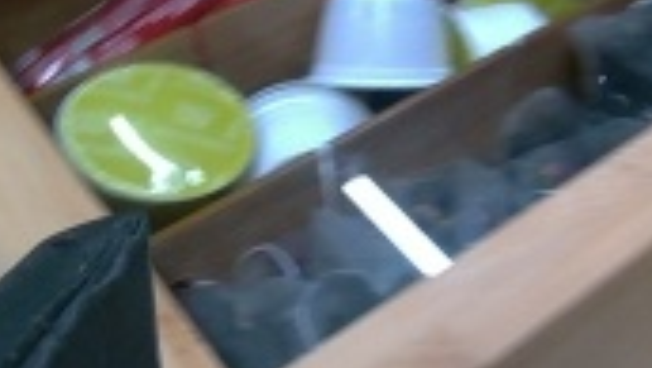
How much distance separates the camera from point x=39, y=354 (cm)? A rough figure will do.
About 7cm
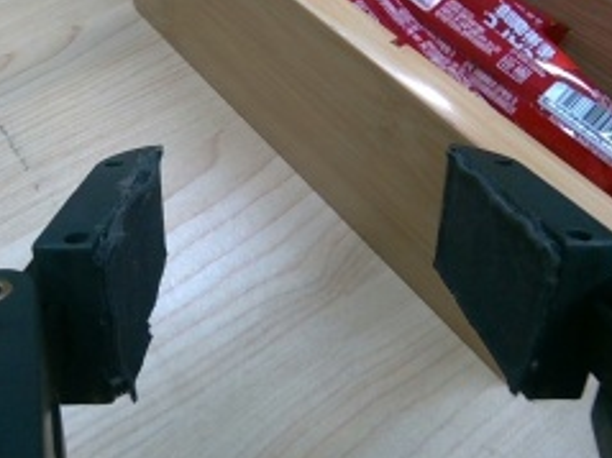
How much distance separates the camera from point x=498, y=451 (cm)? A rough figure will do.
About 17cm
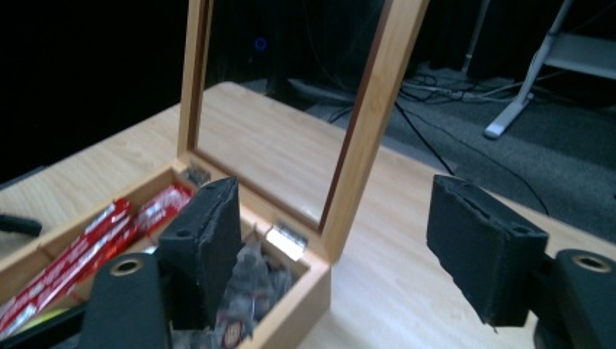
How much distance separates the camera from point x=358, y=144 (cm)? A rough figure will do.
About 23cm
